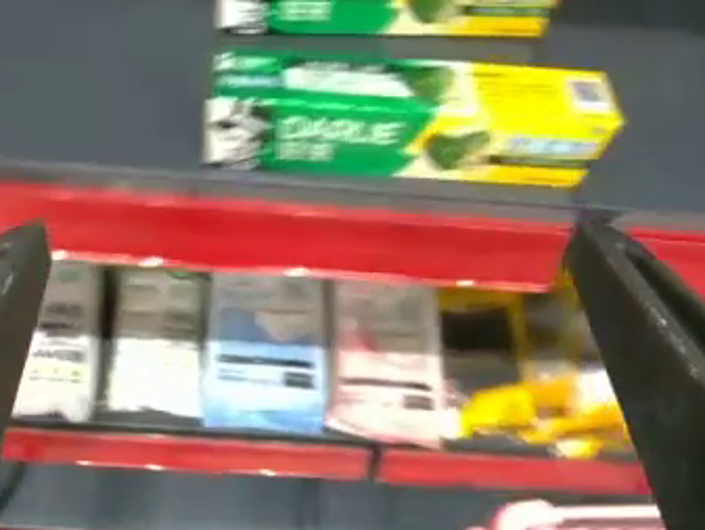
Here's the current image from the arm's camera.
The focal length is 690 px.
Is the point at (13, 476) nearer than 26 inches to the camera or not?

no

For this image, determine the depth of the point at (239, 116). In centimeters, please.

approx. 29.1 centimeters

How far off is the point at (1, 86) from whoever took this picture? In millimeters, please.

approx. 320 millimeters

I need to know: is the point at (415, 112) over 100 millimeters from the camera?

yes

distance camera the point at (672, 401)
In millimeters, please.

approx. 101 millimeters

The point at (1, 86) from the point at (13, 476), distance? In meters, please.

approx. 0.829 meters

